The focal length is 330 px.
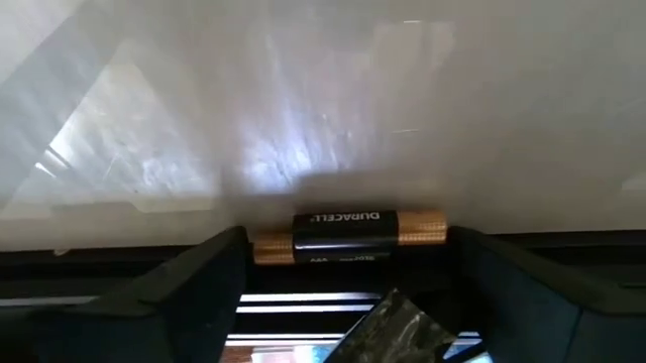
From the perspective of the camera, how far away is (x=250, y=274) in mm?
102

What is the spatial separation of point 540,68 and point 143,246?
12.5 centimetres

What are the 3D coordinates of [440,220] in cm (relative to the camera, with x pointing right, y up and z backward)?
(3.3, -1.1, -8.9)

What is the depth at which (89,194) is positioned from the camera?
8.8 centimetres

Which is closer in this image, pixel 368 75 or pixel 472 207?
pixel 368 75

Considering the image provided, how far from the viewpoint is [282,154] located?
7.4 centimetres

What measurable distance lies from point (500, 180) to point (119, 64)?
0.085m

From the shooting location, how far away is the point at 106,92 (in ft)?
0.201

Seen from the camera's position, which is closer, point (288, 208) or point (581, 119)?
point (581, 119)

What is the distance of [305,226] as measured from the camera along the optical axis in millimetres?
91

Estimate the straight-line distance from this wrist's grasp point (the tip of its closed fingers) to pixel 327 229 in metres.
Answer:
0.020

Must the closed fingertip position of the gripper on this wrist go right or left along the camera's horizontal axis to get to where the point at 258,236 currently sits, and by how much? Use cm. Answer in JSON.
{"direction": "left", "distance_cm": 2.9}

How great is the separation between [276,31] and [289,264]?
73 millimetres

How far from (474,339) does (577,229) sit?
4.6cm

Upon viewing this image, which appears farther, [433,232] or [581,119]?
[433,232]

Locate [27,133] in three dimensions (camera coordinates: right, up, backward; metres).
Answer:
(-0.064, 0.010, -0.070)

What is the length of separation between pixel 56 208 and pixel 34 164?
0.83 inches

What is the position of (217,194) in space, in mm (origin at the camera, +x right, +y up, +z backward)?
(-27, -4, -87)

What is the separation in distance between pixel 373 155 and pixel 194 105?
3.9 centimetres

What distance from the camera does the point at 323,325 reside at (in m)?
0.113

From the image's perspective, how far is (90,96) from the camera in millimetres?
62

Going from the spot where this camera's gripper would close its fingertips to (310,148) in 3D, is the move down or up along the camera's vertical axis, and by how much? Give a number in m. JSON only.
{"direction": "up", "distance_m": 0.026}

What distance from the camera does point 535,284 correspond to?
2.67 inches

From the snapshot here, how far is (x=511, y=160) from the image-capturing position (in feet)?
0.243

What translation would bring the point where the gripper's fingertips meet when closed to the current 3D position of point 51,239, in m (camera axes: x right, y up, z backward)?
(-0.103, -0.002, -0.002)
